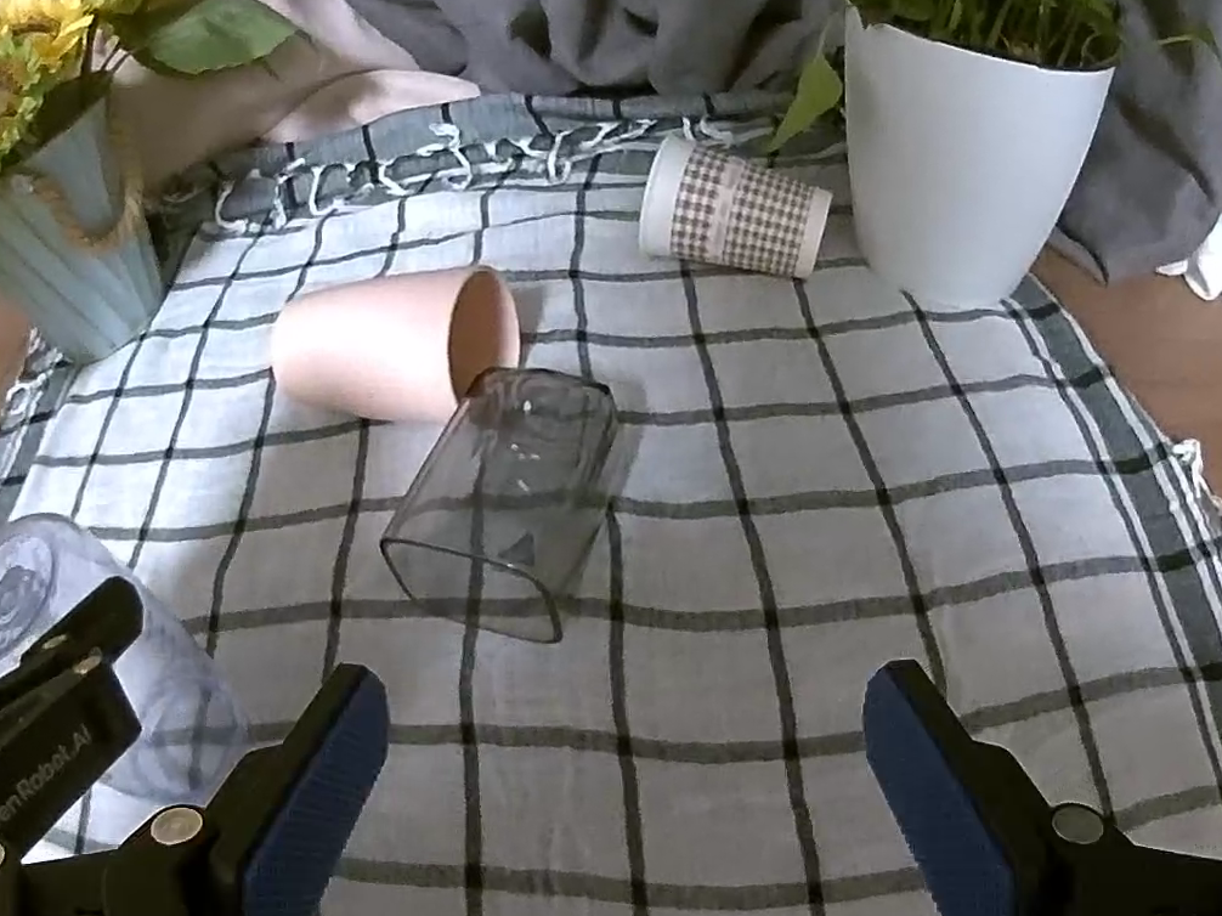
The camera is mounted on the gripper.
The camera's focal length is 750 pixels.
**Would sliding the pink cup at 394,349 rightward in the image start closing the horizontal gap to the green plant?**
yes

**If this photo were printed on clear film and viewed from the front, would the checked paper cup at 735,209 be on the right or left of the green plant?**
left

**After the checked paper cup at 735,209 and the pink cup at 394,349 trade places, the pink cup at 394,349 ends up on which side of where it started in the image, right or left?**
right

